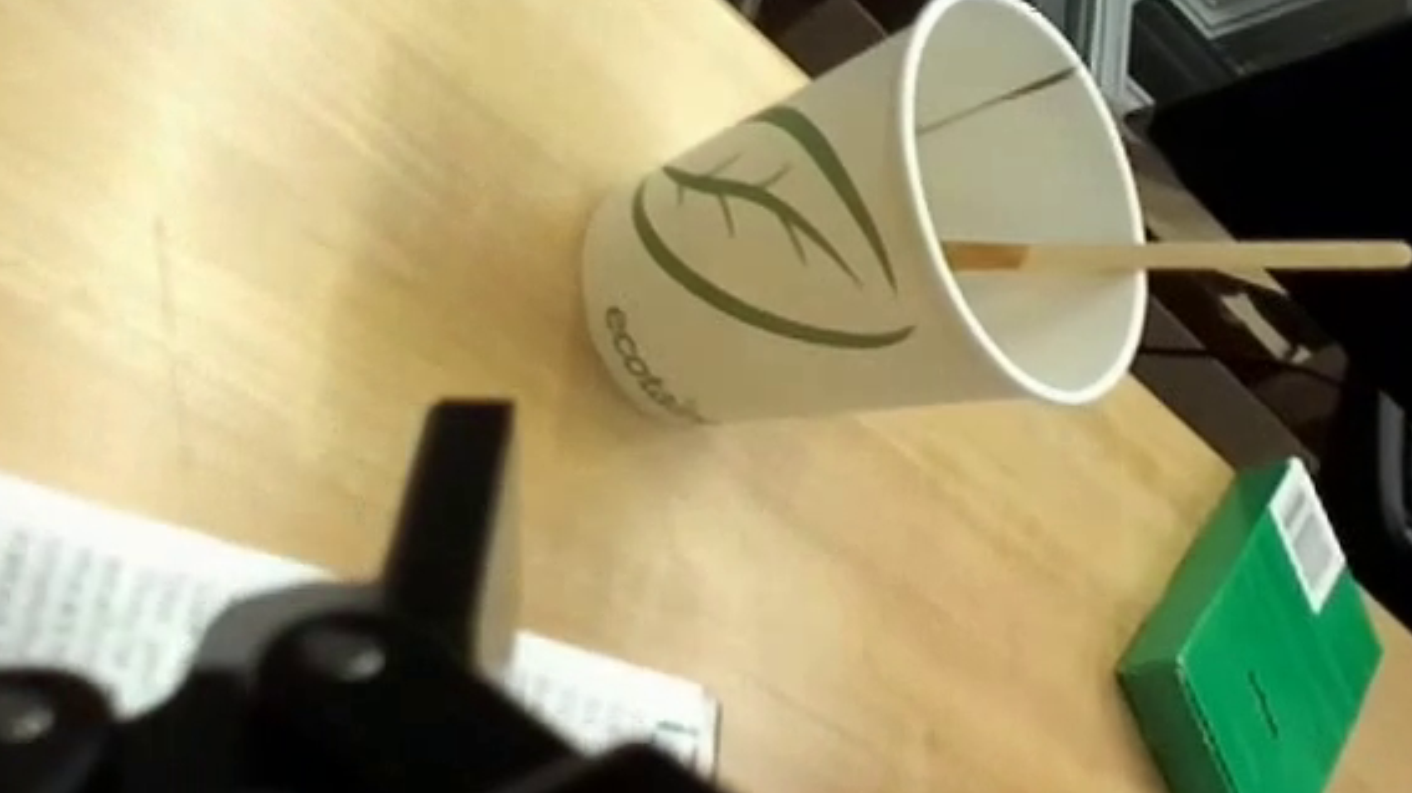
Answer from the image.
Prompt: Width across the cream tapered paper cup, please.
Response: Around 7.4 centimeters

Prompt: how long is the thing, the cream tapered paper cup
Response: Around 12.4 centimeters

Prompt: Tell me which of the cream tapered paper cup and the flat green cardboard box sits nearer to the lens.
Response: The cream tapered paper cup

